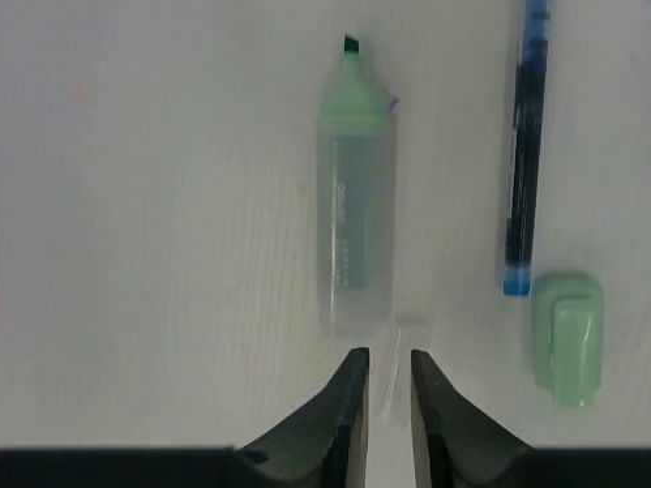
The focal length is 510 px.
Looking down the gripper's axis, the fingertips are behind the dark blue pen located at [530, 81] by 3.2 inches.
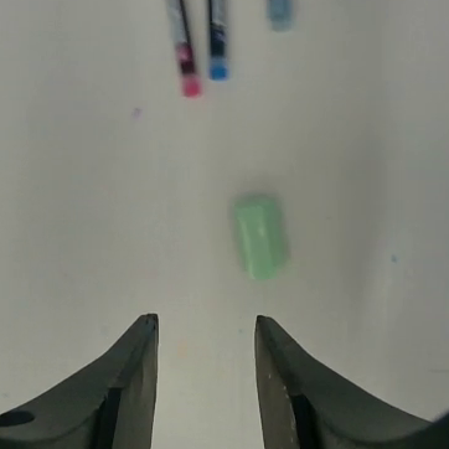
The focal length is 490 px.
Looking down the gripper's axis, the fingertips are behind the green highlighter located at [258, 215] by 4.2 inches.
